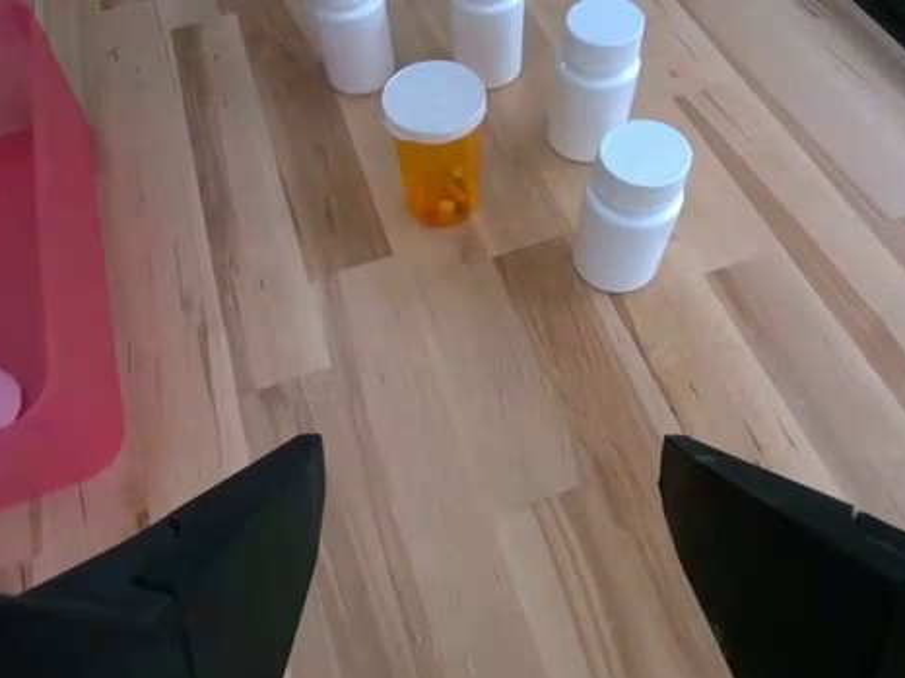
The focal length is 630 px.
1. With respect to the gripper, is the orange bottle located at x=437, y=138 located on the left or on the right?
left
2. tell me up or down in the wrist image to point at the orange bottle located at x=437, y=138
up
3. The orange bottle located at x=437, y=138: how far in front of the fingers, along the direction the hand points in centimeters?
18.2
